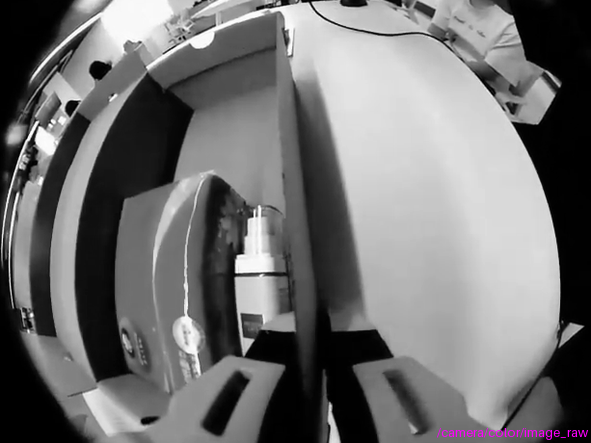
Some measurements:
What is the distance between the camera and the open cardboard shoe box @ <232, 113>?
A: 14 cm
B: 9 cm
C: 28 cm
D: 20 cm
D
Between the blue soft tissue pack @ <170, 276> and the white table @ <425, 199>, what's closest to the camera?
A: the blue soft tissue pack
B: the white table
A
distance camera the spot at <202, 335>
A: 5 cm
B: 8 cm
B
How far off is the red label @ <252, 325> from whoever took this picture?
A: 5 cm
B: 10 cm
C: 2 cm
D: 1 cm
B
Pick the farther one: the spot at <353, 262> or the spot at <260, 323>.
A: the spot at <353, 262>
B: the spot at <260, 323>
A
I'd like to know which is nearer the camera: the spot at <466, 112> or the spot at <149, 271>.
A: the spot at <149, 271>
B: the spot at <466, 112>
A
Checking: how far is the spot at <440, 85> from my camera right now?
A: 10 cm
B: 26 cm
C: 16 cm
C
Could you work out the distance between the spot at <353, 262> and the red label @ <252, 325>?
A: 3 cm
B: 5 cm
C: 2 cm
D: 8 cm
D
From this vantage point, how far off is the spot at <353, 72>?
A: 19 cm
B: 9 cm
A
